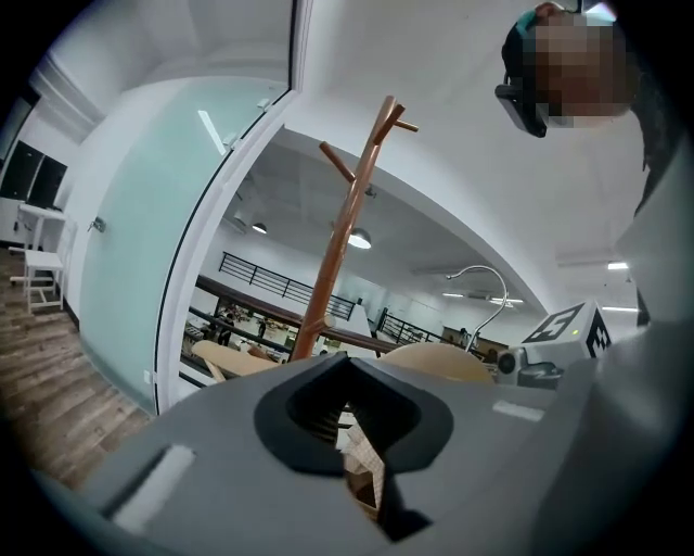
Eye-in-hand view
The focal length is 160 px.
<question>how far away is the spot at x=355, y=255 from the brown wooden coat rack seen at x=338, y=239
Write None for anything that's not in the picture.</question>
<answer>6128 millimeters</answer>
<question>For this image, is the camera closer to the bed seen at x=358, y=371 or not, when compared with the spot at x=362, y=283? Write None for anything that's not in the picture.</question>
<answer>None</answer>
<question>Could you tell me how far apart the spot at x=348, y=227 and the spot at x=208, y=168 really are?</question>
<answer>953 millimeters</answer>
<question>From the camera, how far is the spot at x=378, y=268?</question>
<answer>6559 millimeters</answer>
